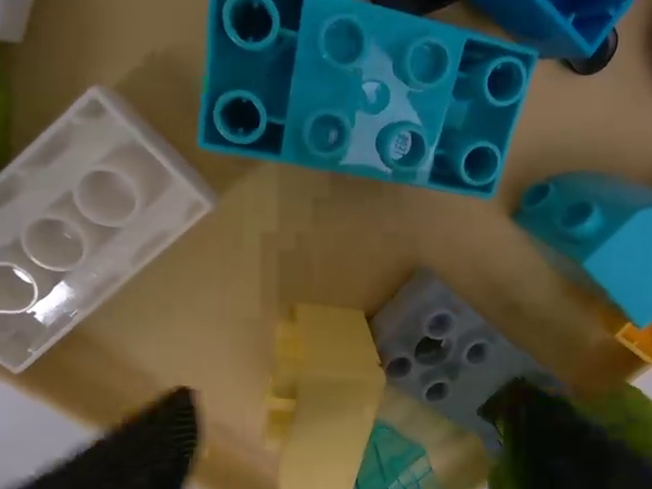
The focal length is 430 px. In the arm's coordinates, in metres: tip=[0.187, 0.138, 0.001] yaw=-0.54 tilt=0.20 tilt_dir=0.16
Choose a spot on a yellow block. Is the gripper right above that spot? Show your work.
Yellow block: pixel (329, 380)
Going straight down, the gripper lands at: (354, 388)
Error right in the image ≈ -0.006 m
Error up in the image ≈ 0.004 m
Image right, in the arm's axes = (cos(yaw), sin(yaw)) = (cos(-0.54), sin(-0.54)) = (0.858, -0.514)
Image up, in the arm's axes = (-sin(yaw), cos(yaw)) = (0.514, 0.858)
Move = error right × image right + error up × image up = -0.006 × (0.858, -0.514) + 0.004 × (0.514, 0.858) = (-0.003, 0.007) m
New position = tip + move = (0.187, 0.138) + (-0.003, 0.007) = (0.184, 0.145) m
Distance to move = √((-0.003)² + 0.007²) = 0.008 m
Lined up (within 0.02 m)? 0.008 < 0.02, so yes
